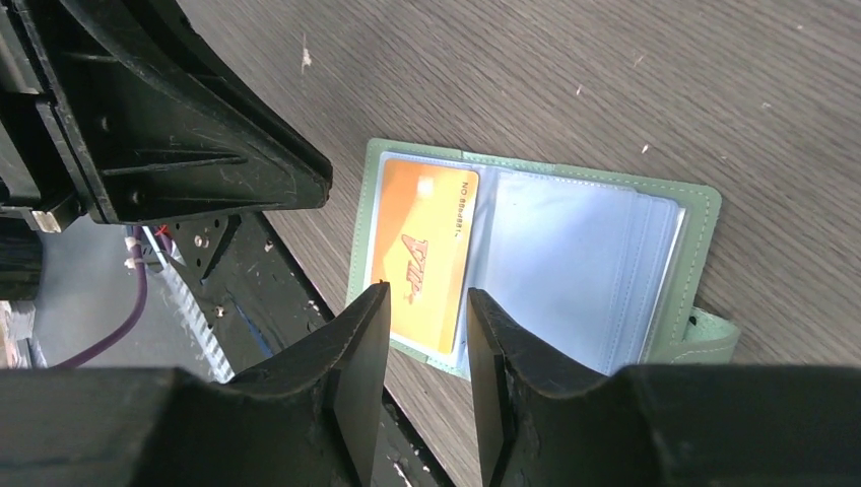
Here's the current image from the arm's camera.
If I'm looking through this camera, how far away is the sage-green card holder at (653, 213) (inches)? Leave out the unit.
6.0
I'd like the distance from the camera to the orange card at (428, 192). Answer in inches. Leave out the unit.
8.1
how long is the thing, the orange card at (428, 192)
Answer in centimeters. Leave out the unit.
8.5
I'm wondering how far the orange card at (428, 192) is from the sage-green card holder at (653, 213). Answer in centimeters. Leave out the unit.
9.6
